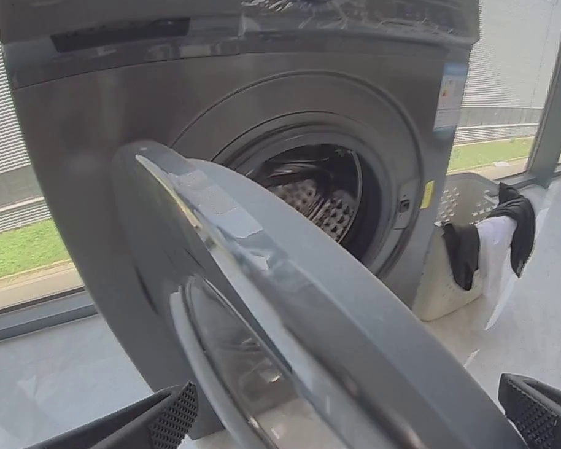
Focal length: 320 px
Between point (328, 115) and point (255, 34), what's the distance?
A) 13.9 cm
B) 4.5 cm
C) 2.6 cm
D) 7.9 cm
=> A)
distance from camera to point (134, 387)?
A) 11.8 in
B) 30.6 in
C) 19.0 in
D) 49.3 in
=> B)
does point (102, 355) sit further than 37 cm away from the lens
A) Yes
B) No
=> A)
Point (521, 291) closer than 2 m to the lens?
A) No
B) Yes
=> B)
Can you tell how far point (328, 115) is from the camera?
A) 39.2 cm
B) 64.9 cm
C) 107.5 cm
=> A)
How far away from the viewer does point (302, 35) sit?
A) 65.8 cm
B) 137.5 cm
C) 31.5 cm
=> C)
